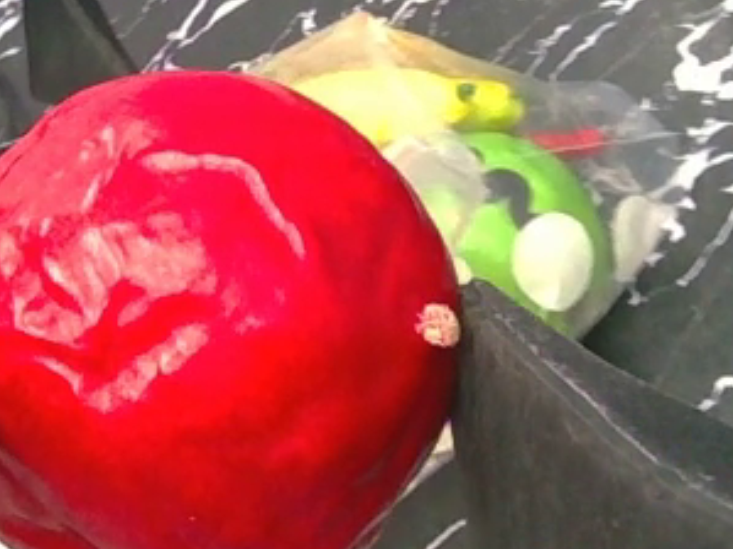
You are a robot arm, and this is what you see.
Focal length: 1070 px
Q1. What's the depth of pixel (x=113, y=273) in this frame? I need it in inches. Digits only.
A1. 4.6

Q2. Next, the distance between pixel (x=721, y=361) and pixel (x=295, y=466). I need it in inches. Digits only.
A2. 10.4

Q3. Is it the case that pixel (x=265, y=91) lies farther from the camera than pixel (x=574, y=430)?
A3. Yes

